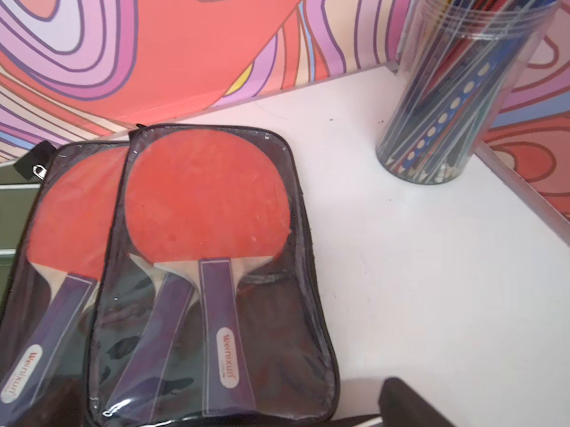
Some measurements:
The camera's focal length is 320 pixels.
<question>distance from pixel [398, 321] to pixel [182, 339]? (Unit: centimeters)</question>
<answer>16.8 cm</answer>
<question>Hey, which is nearer the camera, pixel [408, 119] or pixel [182, 339]?</question>
<answer>pixel [182, 339]</answer>
<question>Say which is more distant from the camera: pixel [531, 17] or pixel [320, 196].</question>
<answer>pixel [320, 196]</answer>
<question>From where this photo was taken, how far away is pixel [276, 357]? (Unit: centimeters)</question>
<answer>21.7 cm</answer>
